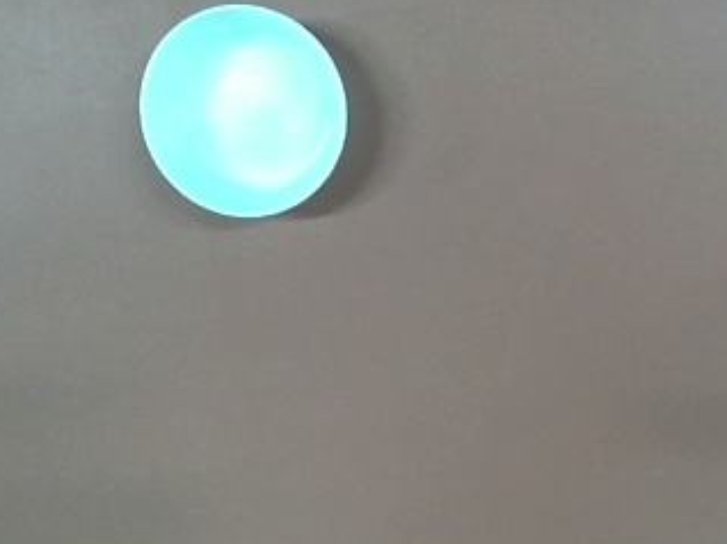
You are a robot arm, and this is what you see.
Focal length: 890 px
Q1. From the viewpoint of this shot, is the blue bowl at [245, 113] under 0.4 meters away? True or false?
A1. False

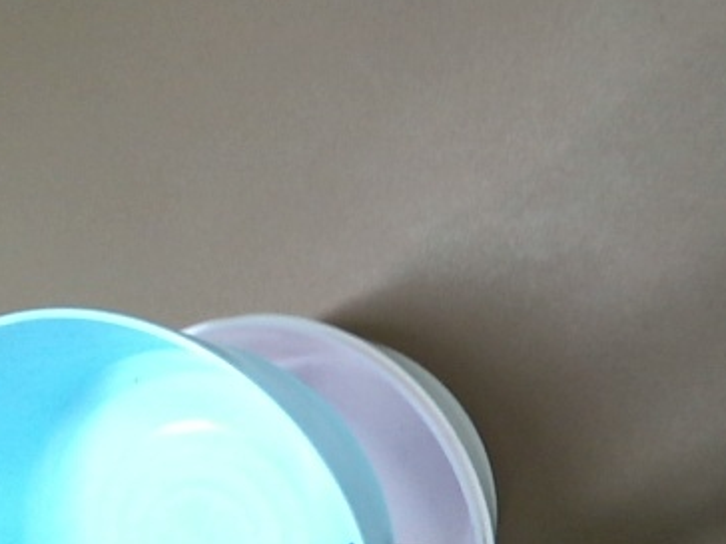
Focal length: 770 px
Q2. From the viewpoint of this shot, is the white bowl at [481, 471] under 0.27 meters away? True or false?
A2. True

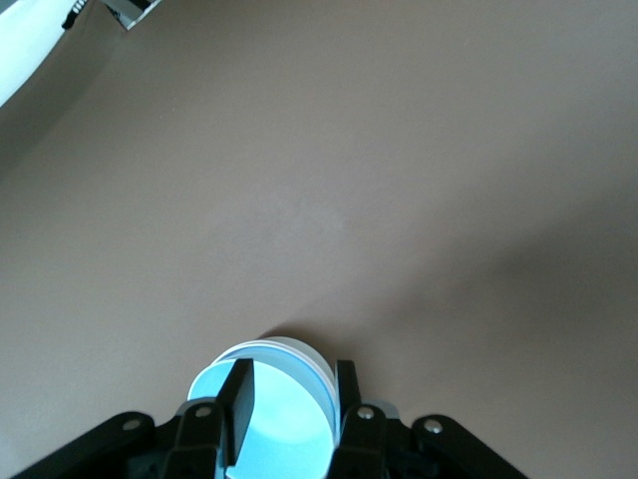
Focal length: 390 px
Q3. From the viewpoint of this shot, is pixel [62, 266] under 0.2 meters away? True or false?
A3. False

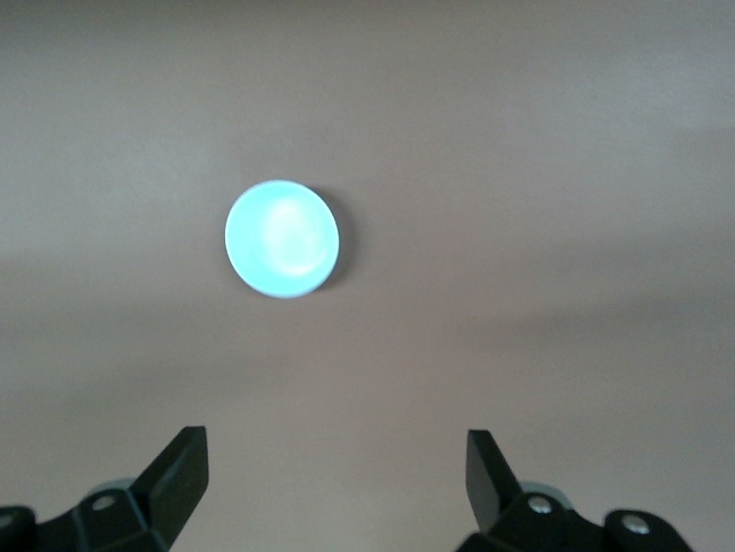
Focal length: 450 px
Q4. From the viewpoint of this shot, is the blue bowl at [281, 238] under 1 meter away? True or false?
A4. True

